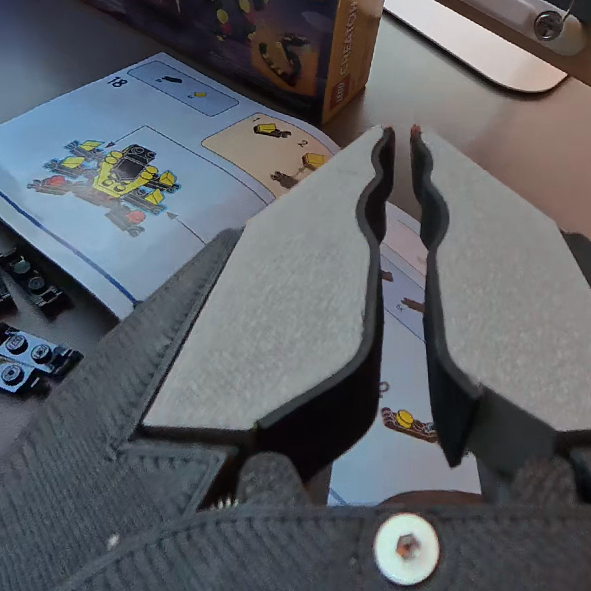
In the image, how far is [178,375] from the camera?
0.078 metres

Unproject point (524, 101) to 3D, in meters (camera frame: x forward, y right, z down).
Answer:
(0.263, 0.126, -0.107)

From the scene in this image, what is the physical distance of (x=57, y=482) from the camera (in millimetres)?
71

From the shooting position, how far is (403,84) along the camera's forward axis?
262 millimetres

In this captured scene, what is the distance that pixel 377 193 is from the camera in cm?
10.4

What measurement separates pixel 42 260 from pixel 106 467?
0.151 metres

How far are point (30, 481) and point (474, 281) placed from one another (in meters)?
0.061

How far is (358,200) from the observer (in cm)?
10.2

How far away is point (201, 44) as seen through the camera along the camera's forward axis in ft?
0.805

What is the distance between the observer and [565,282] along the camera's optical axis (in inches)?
3.14

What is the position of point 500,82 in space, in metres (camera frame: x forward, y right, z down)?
(0.263, 0.113, -0.117)

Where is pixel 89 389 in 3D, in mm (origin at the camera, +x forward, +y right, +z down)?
(79, -25, 10)

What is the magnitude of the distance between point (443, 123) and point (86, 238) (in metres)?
0.166

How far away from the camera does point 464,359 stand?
7.3 centimetres

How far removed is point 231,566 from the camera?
0.187 feet
